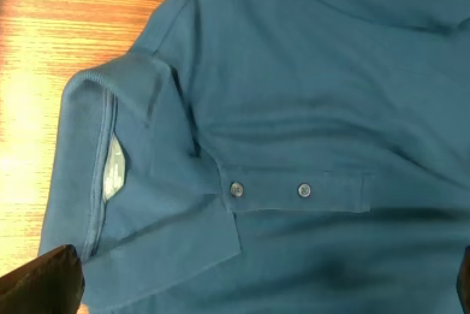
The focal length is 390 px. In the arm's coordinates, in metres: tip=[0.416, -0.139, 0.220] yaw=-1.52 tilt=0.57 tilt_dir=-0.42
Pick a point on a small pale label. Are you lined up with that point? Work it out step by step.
Small pale label: at (117, 160)
Spot straight below the gripper: (193, 180)
Offset right in the picture ≈ -0.059 m
Offset up in the picture ≈ 0.016 m
Picture right, in the arm's axes = (cos(yaw), sin(yaw)) = (cos(-1.52), sin(-1.52)) = (0.051, -0.999)
Picture up, in the arm's axes = (-sin(yaw), cos(yaw)) = (0.999, 0.051)
Move = offset right × picture right + offset up × picture up = -0.059 × (0.051, -0.999) + 0.016 × (0.999, 0.051) = (0.013, 0.060) m
New position = tip + move = (0.416, -0.139) + (0.013, 0.060) = (0.429, -0.079) m
Length of the move = √(0.013² + 0.060²) = 0.061 m
Lined up (within 0.02 m)? 0.061 ≥ 0.02, so no
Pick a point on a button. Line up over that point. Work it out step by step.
Button: at (303, 190)
Spot straight below the gripper: (193, 180)
Offset right in the picture ≈ 0.094 m
Offset up in the picture ≈ -0.011 m
Picture right, in the arm's axes = (cos(yaw), sin(yaw)) = (cos(-1.52), sin(-1.52)) = (0.051, -0.999)
Picture up, in the arm's axes = (-sin(yaw), cos(yaw)) = (0.999, 0.051)
Move = offset right × picture right + offset up × picture up = 0.094 × (0.051, -0.999) + (-0.011) × (0.999, 0.051) = (-0.006, -0.094) m
New position = tip + move = (0.416, -0.139) + (-0.006, -0.094) = (0.410, -0.233) m
Length of the move = √((-0.006)² + (-0.094)²) = 0.094 m
Already lined up (within 0.02 m)? 0.094 ≥ 0.02, so no
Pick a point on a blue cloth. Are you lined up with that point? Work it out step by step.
Blue cloth: at (316, 76)
Spot straight below the gripper: (193, 180)
Offset right in the picture ≈ 0.106 m
Offset up in the picture ≈ 0.090 m
Picture right, in the arm's axes = (cos(yaw), sin(yaw)) = (cos(-1.52), sin(-1.52)) = (0.051, -0.999)
Picture up, in the arm's axes = (-sin(yaw), cos(yaw)) = (0.999, 0.051)
Move = offset right × picture right + offset up × picture up = 0.106 × (0.051, -0.999) + 0.090 × (0.999, 0.051) = (0.095, -0.101) m
New position = tip + move = (0.416, -0.139) + (0.095, -0.101) = (0.511, -0.240) m
Length of the move = √(0.095² + (-0.101)²) = 0.139 m
Lined up (within 0.02 m)? 0.139 ≥ 0.02, so no
